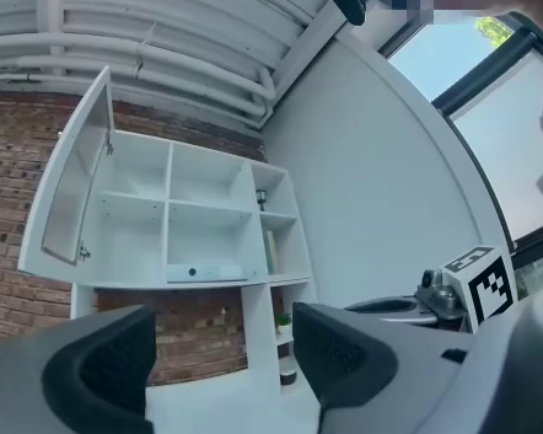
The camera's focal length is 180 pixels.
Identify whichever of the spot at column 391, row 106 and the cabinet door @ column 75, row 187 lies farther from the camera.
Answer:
I'd go with the spot at column 391, row 106.
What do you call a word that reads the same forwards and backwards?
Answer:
A palindrome
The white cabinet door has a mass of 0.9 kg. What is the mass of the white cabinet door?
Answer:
0.9 kg
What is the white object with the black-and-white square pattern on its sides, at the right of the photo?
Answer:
It is a cube-shaped marker with black-and-white patterns printed on it.
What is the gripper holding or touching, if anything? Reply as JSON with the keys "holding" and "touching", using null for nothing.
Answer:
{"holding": null, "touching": null}
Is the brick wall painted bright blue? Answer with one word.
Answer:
No
